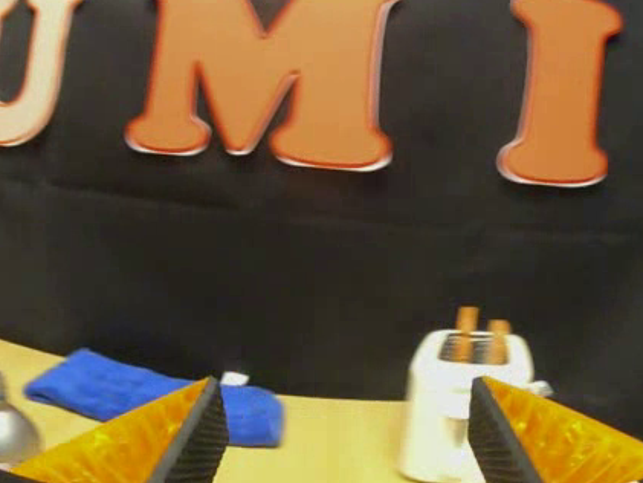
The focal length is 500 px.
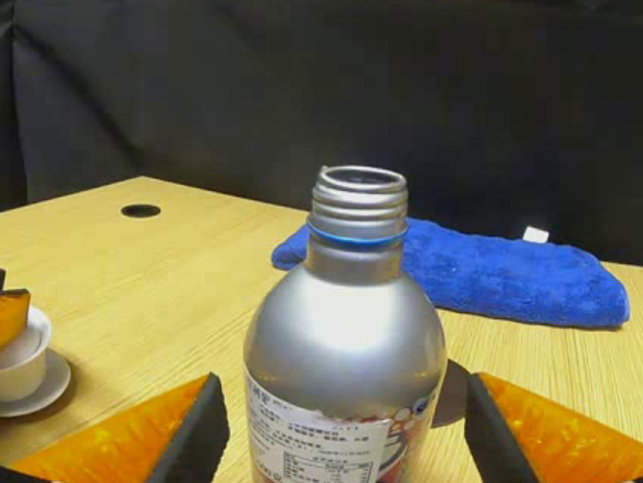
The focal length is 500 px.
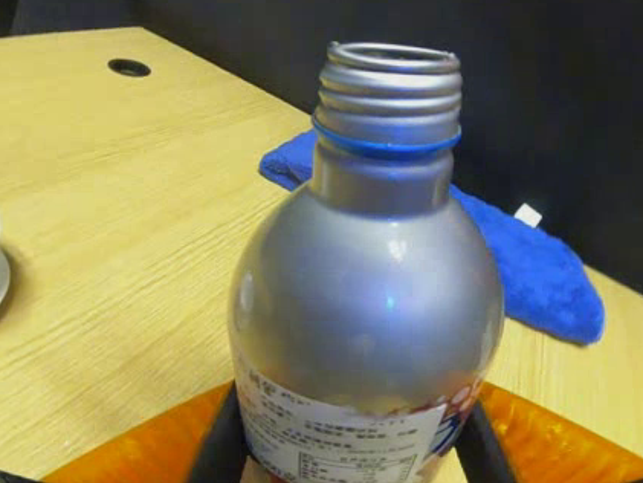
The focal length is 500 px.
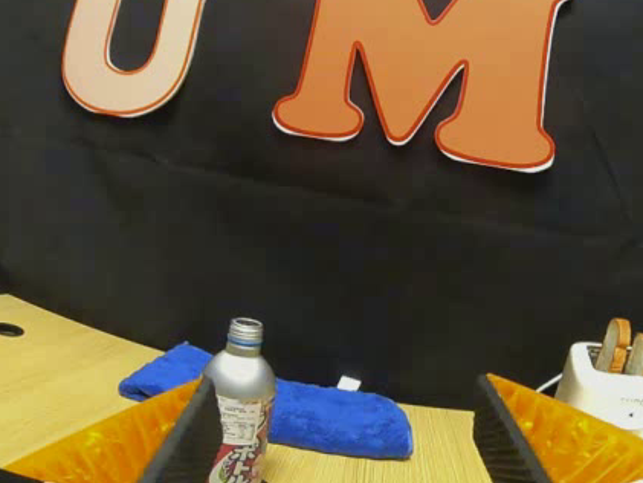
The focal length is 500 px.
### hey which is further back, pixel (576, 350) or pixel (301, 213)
Pixel (301, 213)

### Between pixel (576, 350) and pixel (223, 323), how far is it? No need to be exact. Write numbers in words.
Forty-four centimetres

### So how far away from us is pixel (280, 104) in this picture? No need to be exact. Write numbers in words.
Fifty-seven centimetres

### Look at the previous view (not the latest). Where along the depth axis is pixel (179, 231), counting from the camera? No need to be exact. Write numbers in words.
Thirty-two centimetres

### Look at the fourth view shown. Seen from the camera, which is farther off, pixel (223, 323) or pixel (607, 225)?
Pixel (223, 323)

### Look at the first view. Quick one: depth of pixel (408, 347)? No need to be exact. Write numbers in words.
Sixty-five centimetres

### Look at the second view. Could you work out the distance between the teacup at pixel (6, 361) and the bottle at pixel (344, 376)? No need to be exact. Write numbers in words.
Twenty centimetres

